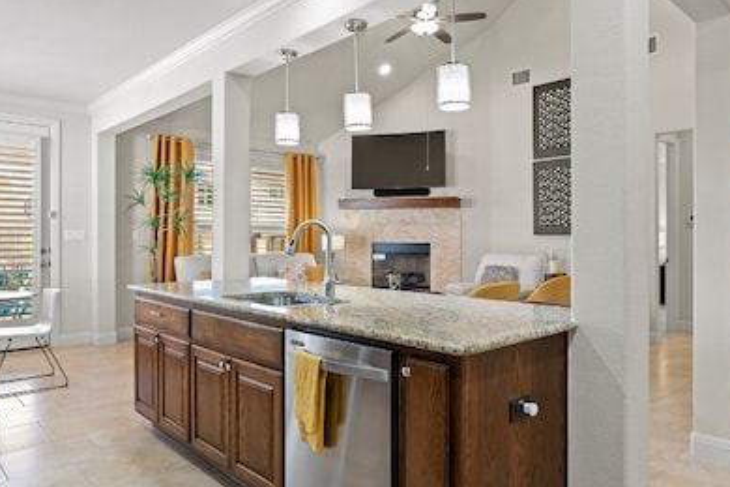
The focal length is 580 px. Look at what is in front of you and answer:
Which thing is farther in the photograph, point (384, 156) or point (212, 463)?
point (384, 156)

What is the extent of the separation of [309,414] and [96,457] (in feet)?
5.91

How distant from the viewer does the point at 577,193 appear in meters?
2.02

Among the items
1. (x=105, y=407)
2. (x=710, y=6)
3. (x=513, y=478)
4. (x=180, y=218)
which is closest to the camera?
(x=513, y=478)

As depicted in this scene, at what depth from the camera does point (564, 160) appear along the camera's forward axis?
6.82m

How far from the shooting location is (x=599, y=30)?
1.95 m

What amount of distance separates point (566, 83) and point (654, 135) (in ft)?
3.98

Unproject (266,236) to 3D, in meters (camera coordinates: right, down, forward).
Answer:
(-1.38, -0.09, 8.41)

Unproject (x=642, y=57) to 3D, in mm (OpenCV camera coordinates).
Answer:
(971, -649, 1974)

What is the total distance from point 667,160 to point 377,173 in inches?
151

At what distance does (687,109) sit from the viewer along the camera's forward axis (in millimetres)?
6021

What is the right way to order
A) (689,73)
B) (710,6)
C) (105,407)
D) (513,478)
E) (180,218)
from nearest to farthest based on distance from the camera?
(513,478) < (710,6) < (105,407) < (689,73) < (180,218)

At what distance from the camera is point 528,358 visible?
1855mm

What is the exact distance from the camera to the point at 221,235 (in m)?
4.14

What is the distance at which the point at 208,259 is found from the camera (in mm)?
6957

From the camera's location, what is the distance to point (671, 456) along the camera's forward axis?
303cm

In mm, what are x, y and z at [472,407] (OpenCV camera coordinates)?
(312, 470, 1657)

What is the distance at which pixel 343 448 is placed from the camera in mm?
2006

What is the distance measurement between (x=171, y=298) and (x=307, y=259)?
4.53 meters

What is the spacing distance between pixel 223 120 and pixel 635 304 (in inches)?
124

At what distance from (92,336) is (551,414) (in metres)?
6.05

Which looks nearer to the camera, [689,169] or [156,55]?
[156,55]

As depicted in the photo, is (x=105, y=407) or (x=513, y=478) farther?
(x=105, y=407)
